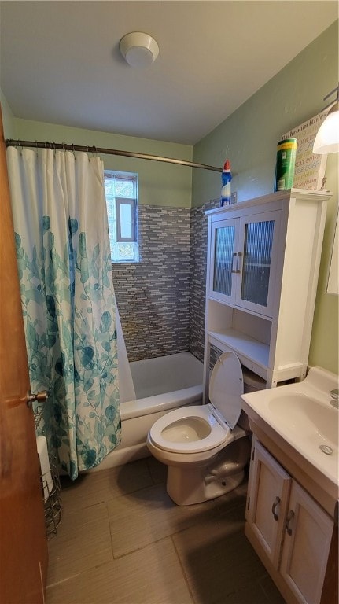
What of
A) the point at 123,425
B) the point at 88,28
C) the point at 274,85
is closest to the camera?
the point at 88,28

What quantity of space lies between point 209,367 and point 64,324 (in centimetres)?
106

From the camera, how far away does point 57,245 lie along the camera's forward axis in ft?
4.33

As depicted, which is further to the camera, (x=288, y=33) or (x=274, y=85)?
(x=274, y=85)

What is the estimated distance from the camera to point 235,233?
140 cm

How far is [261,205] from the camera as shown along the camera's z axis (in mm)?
1178

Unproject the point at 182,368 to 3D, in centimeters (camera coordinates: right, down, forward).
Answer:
(13, 69, 259)

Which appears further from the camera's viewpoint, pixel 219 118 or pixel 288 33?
pixel 219 118

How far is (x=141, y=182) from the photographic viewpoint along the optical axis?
225cm

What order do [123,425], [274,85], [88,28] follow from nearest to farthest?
[88,28], [274,85], [123,425]

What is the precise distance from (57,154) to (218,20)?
3.02 feet

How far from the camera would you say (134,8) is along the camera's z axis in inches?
39.1

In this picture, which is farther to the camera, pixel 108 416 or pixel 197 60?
pixel 108 416

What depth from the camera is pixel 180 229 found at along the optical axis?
2.46 metres

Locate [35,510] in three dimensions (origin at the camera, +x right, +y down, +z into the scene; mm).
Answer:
(-510, 797, 954)

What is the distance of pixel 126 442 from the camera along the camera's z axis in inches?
68.6

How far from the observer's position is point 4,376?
0.67m

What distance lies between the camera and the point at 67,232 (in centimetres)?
134

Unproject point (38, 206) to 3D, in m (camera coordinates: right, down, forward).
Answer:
(-0.70, -0.51, 1.33)

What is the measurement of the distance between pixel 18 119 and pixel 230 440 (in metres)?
2.60

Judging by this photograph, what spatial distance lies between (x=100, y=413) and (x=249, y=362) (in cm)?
95

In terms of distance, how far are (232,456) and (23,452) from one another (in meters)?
1.29

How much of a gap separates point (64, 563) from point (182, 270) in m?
2.16
